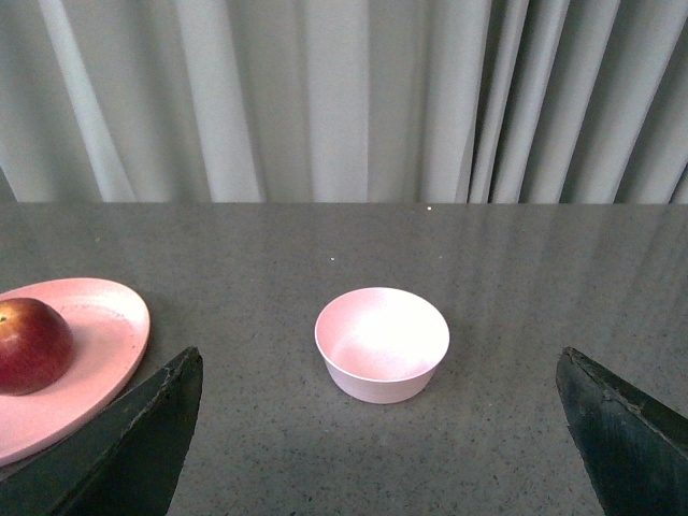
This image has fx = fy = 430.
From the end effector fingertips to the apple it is 376 millimetres.
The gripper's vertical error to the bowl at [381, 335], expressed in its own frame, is 216 millimetres down.
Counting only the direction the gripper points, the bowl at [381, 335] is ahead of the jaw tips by 269 millimetres.
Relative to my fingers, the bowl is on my right.
